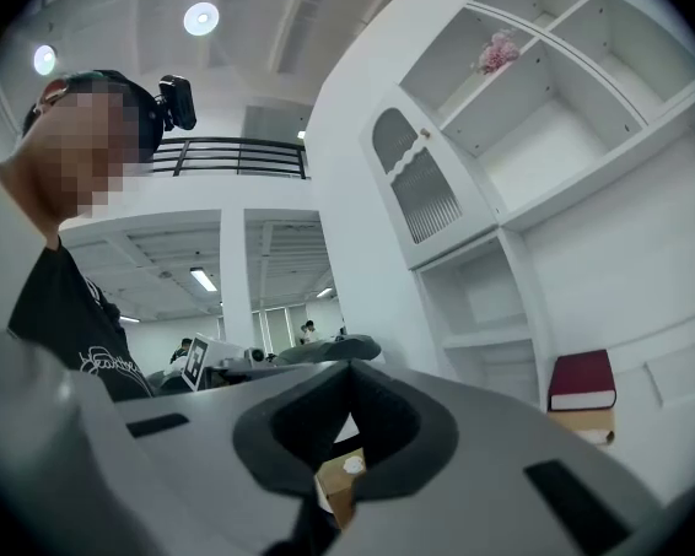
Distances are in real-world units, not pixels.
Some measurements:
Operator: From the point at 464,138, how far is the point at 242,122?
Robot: 344.5 cm
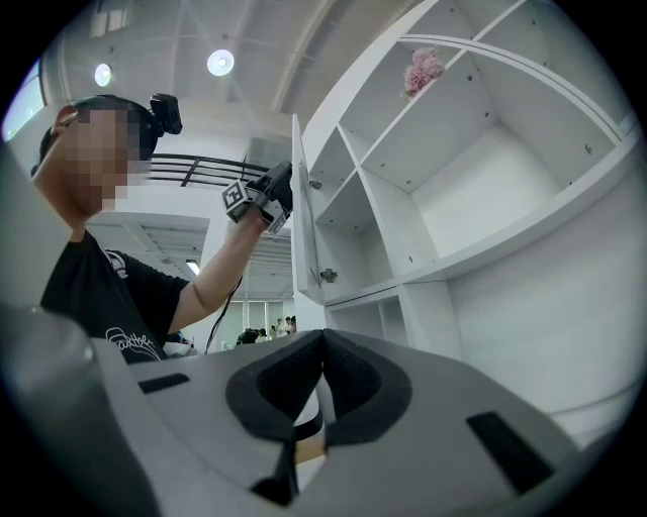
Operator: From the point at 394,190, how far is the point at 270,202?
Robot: 34.6 cm
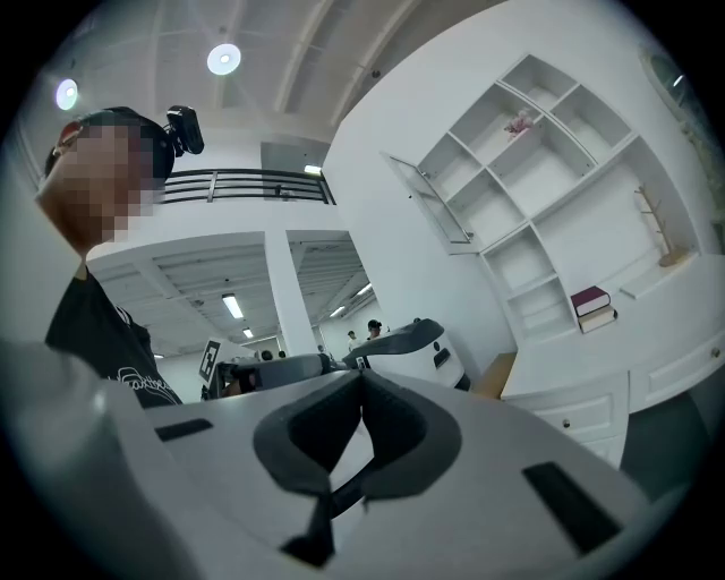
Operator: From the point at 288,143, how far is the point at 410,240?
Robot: 330.0 cm
